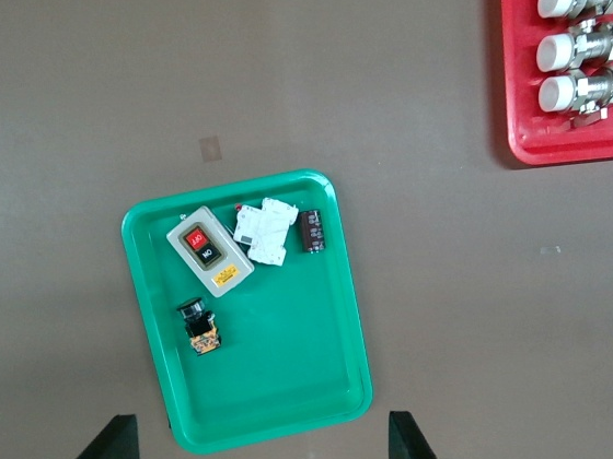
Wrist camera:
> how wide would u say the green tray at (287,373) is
About 25.9cm, judging by the image.
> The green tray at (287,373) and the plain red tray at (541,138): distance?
About 45.9cm, straight-line.
